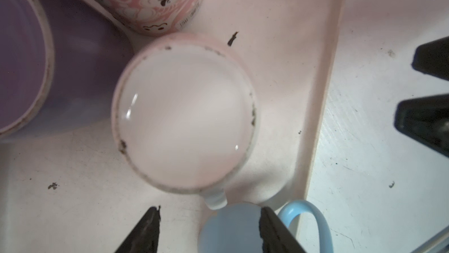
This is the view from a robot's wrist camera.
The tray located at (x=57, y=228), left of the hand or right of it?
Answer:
left
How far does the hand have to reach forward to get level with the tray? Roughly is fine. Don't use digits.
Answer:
five centimetres
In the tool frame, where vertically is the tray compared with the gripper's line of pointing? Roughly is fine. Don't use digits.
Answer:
down eight centimetres
